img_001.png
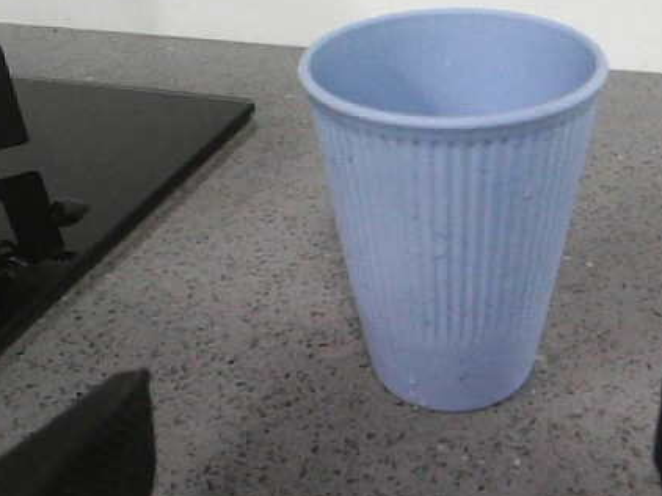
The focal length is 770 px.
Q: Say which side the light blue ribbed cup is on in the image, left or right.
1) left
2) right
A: 2
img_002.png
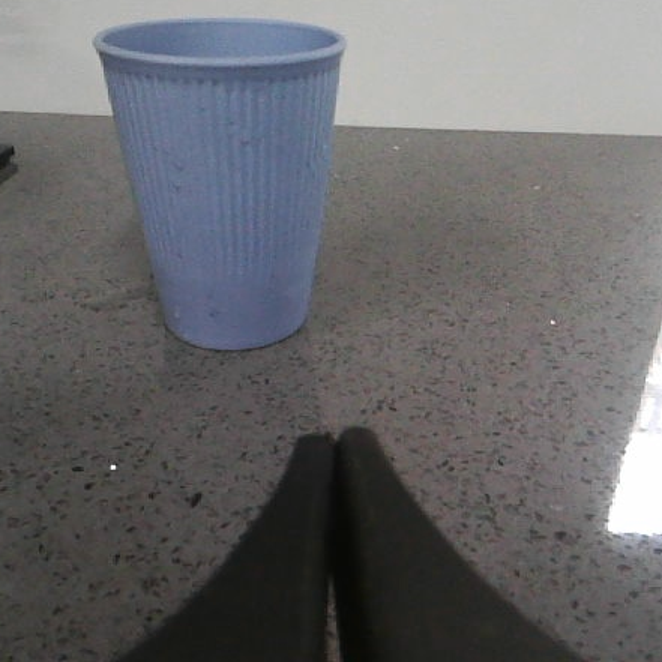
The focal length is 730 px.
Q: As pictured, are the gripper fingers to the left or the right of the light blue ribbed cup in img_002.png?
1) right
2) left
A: 1
